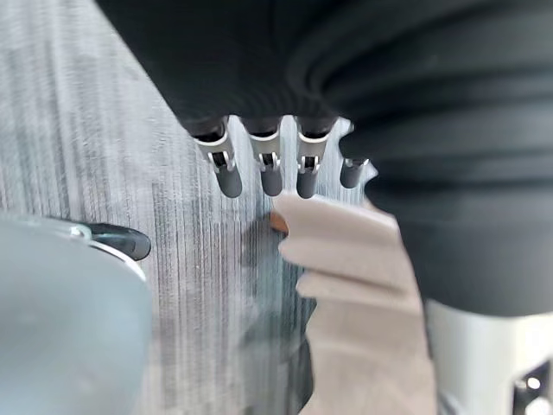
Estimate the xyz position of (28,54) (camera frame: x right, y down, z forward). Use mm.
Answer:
(-407, -258, 410)

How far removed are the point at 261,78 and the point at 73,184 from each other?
0.54m

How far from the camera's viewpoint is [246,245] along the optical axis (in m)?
0.63

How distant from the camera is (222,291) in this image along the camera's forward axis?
2.068 feet

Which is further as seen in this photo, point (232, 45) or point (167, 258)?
point (167, 258)

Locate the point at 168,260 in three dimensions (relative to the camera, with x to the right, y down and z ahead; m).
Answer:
(-0.248, 0.096, 0.561)

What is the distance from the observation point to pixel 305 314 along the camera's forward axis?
73.7 cm

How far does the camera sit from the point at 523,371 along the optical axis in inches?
2.88

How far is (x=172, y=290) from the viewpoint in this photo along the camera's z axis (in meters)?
0.58

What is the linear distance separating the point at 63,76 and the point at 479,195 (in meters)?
0.60

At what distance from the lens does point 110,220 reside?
49.8cm

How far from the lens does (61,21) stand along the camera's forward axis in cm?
42.3

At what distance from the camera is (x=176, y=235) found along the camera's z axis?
0.56 metres

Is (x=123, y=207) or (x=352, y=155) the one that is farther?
(x=123, y=207)

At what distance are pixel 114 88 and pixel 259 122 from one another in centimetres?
48.4

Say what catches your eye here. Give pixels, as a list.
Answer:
- beige bed skirt (354,284)

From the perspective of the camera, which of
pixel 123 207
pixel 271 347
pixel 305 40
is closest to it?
pixel 305 40

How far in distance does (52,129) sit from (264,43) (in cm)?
55.1
